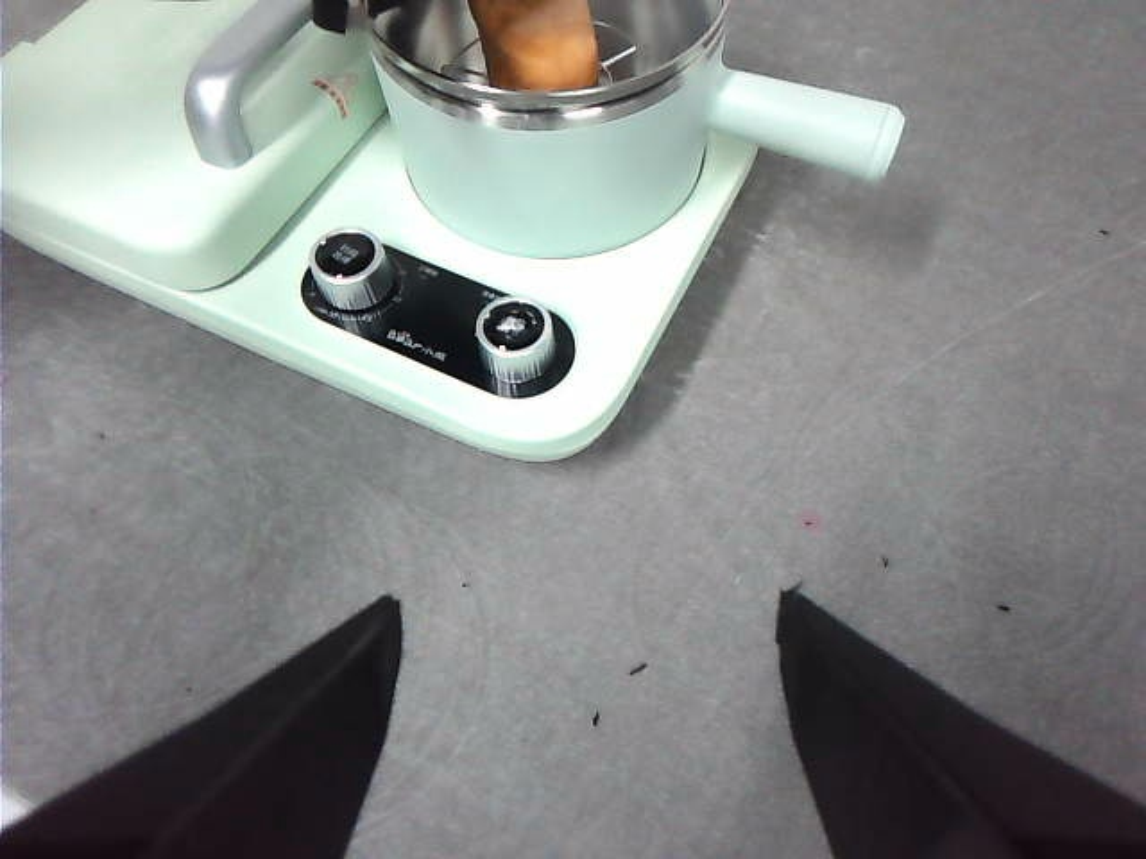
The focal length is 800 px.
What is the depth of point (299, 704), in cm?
8.8
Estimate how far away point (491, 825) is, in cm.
31.9
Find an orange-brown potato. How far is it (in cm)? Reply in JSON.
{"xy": [539, 43], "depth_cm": 34.0}
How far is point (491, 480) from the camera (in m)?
0.390
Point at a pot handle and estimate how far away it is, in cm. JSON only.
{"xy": [821, 126], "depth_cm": 34.1}
